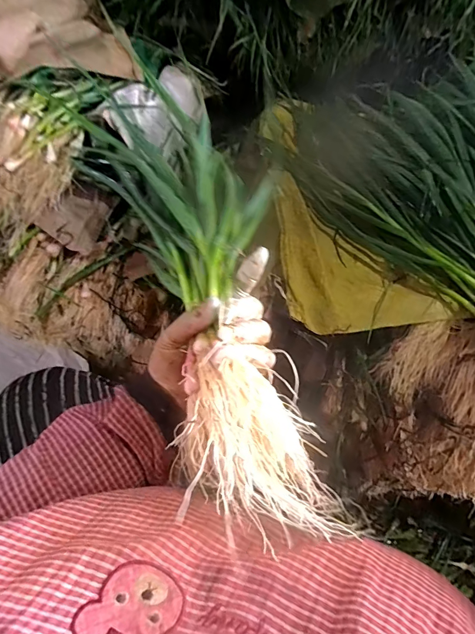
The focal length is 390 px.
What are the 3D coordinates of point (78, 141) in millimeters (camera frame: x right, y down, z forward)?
(-252, -278, 624)

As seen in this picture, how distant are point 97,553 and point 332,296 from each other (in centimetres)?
43.1

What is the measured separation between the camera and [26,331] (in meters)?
0.70

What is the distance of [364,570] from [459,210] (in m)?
0.48

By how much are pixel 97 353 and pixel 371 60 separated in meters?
0.80

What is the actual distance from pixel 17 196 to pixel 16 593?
1.854 ft

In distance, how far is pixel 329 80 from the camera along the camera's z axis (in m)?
0.80

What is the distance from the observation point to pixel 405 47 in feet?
2.48

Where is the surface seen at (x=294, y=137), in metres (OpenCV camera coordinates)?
(0.106, -0.331, 0.728)

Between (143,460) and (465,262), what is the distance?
1.531 ft

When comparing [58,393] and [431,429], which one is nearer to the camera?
[58,393]

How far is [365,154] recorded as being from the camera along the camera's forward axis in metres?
0.64

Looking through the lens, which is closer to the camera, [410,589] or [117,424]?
[410,589]

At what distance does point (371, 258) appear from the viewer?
59.8 centimetres

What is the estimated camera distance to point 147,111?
0.68 metres

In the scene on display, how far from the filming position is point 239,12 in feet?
2.43

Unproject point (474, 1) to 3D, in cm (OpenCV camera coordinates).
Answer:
(40.7, -54.1, 67.5)

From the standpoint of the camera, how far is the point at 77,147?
619 mm

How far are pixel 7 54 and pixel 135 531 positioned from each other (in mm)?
676

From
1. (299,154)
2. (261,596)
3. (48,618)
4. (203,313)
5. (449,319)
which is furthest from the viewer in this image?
(299,154)

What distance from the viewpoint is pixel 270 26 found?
75.5 cm

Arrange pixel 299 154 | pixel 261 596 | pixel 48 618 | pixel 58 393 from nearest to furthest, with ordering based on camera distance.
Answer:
pixel 48 618 → pixel 261 596 → pixel 58 393 → pixel 299 154

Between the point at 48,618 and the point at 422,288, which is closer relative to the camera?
the point at 48,618
